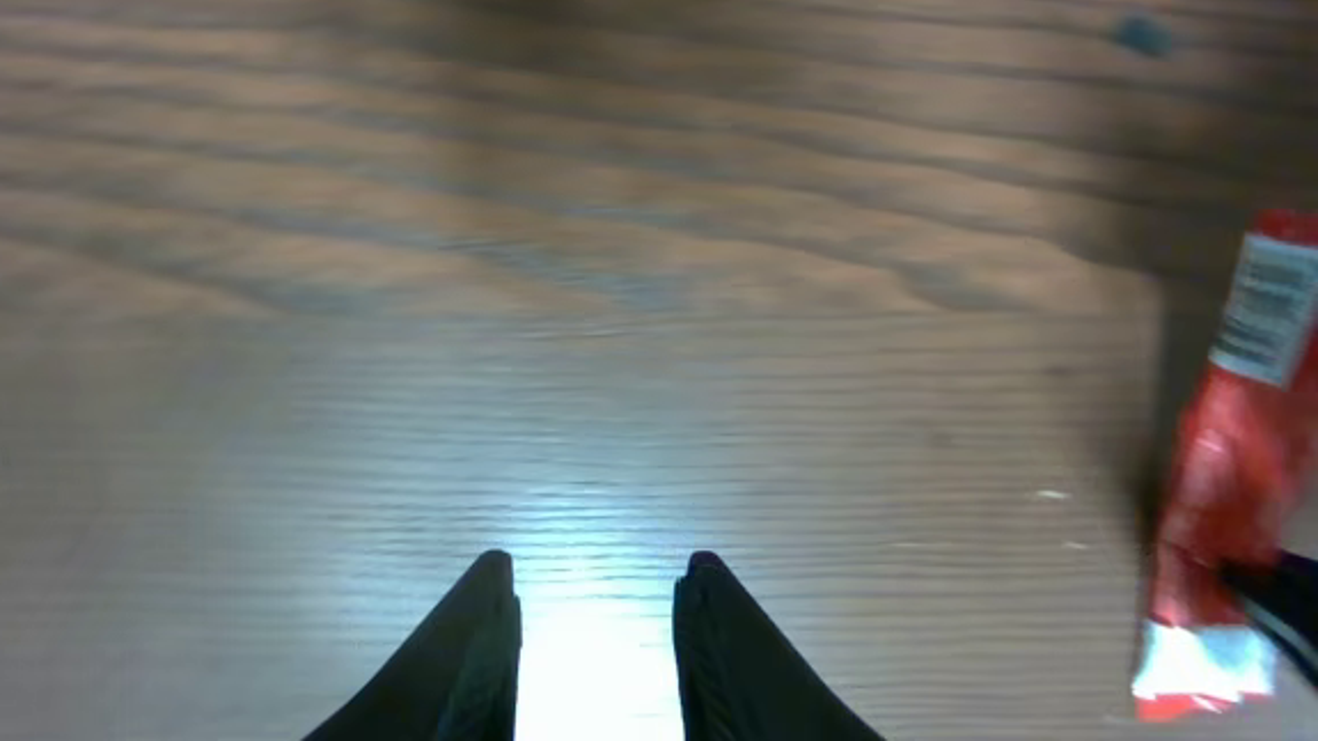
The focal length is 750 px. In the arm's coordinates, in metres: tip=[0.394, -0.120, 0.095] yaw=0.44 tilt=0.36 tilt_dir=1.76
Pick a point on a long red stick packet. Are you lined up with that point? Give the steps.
Long red stick packet: at (1250, 423)
Spot straight below the gripper: (548, 413)
Offset right in the picture ≈ 0.179 m
Offset up in the picture ≈ 0.002 m
Picture right, in the arm's axes = (cos(yaw), sin(yaw)) = (cos(0.44), sin(0.44)) = (0.905, 0.426)
Picture up, in the arm's axes = (-sin(yaw), cos(yaw)) = (-0.426, 0.905)
Move = offset right × picture right + offset up × picture up = 0.179 × (0.905, 0.426) + 0.002 × (-0.426, 0.905) = (0.161, 0.078) m
New position = tip + move = (0.394, -0.120) + (0.161, 0.078) = (0.555, -0.042) m
Distance to move = √(0.161² + 0.078²) = 0.179 m
Lined up (within 0.02 m)? 0.179 ≥ 0.02, so no
